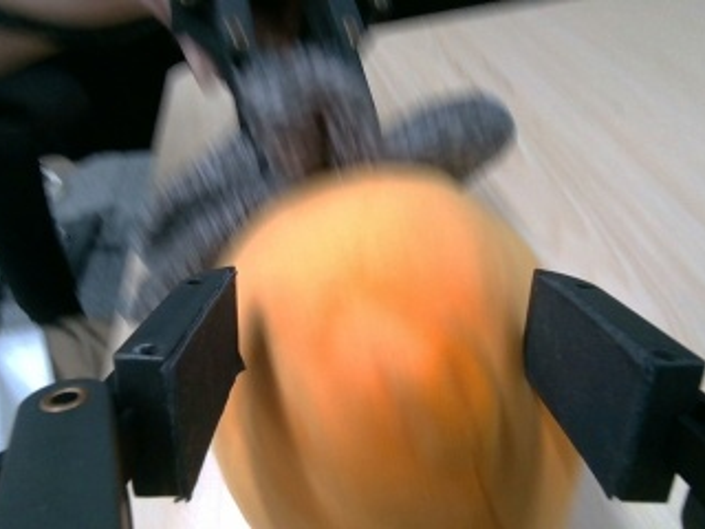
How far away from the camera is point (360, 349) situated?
89 mm

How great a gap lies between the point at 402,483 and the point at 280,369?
0.030 m

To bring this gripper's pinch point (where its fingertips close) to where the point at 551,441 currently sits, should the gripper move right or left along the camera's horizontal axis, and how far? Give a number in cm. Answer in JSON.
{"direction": "right", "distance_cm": 3.5}

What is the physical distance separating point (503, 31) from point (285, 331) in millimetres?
470

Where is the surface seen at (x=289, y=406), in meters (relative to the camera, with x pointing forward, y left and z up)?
(0.090, 0.012, -0.027)

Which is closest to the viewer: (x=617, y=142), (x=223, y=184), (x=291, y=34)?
(x=223, y=184)

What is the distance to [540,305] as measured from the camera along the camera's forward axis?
0.094m

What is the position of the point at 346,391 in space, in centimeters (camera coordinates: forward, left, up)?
(8.7, 0.1, -2.3)

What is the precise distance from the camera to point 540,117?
1.158 feet

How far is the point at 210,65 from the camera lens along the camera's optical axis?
15.7cm

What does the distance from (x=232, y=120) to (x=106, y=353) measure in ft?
0.690

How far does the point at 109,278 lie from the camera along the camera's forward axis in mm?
1238

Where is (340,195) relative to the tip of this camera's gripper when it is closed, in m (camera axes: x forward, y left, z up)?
(0.027, 0.008, 0.027)

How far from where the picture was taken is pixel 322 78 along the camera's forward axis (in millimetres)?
145

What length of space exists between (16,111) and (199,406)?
1.206 feet

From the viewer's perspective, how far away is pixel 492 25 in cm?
48.2

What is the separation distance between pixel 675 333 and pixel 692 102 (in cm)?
21.9

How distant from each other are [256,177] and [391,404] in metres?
0.095

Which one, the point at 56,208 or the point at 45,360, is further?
the point at 56,208

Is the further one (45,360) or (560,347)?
(45,360)

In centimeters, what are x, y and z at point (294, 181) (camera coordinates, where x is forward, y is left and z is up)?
(14.8, 1.8, 2.6)

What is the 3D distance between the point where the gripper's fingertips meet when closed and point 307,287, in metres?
0.016

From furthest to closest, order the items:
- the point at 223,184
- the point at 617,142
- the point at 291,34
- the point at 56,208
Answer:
the point at 56,208 → the point at 617,142 → the point at 291,34 → the point at 223,184

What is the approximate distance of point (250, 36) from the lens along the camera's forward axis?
0.507 feet

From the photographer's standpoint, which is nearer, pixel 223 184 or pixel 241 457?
pixel 241 457

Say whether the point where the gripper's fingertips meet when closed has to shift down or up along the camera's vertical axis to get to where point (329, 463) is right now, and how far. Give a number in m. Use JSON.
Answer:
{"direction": "down", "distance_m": 0.029}

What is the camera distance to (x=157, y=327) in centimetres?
7.4
